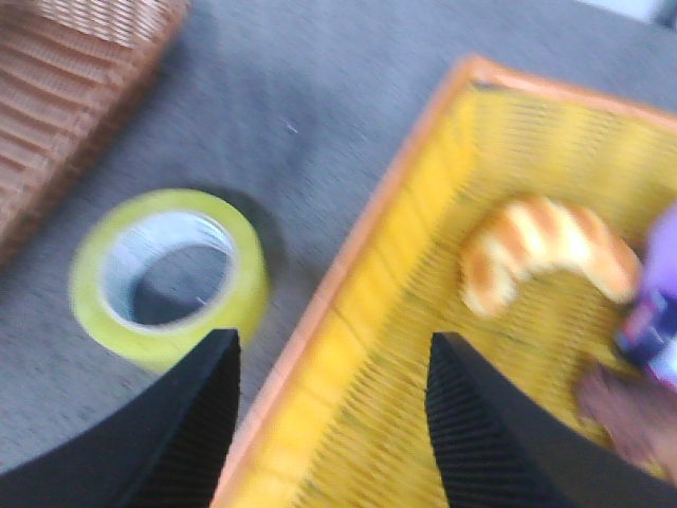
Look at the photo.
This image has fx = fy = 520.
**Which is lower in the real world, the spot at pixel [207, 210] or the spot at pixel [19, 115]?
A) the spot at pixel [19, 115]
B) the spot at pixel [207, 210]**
A

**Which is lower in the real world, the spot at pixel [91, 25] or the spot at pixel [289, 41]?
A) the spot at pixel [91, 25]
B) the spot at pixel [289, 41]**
B

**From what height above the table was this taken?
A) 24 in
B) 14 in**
B

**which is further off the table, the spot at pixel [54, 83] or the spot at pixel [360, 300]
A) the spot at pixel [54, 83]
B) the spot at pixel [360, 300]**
B

